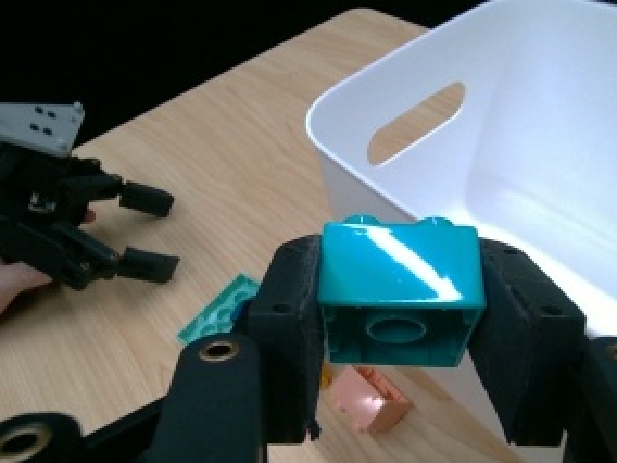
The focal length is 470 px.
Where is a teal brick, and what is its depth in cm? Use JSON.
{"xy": [398, 292], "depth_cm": 9.4}
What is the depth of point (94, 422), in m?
0.297
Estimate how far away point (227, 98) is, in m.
0.537
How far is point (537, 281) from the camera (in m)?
0.084
